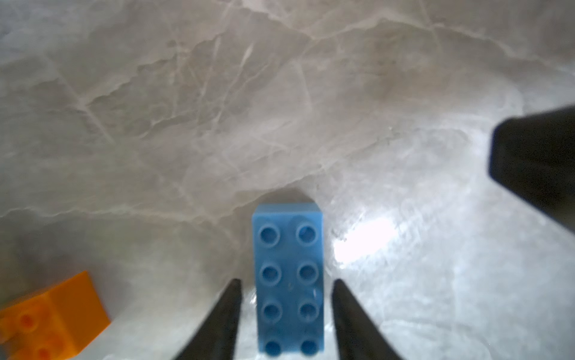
Operator: To come in line with the gripper, should the orange square brick at pixel column 51, row 324 be moved right or left in this photo?
(A) left
(B) right
Robot: B
Operator: In the camera frame, which vertical direction should the end effector take to move away from the orange square brick at pixel column 51, row 324: up or down?
(A) down
(B) up
Robot: B
Operator: To reach the blue brick at pixel column 286, row 225, does the orange square brick at pixel column 51, row 324 need to go left or right, judging by the image?
(A) left
(B) right
Robot: B
Operator: Which way in the image, up or down, should the robot move the blue brick at pixel column 286, row 225 to put it at the orange square brick at pixel column 51, row 324?
(A) up
(B) down
Robot: B
